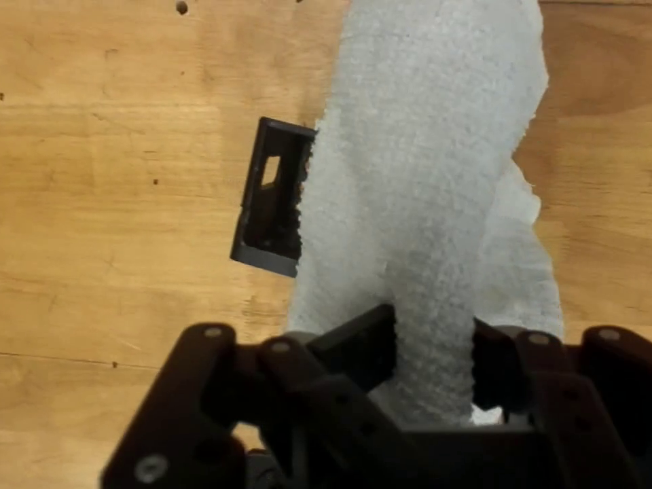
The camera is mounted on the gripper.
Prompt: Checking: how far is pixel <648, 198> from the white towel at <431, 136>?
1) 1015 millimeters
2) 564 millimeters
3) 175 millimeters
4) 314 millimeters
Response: 4

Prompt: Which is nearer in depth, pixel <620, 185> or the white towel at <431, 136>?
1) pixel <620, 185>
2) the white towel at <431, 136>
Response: 2

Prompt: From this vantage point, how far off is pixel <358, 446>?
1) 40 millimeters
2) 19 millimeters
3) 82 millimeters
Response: 3

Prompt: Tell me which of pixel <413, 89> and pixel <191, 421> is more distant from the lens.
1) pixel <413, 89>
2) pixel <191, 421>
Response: 1

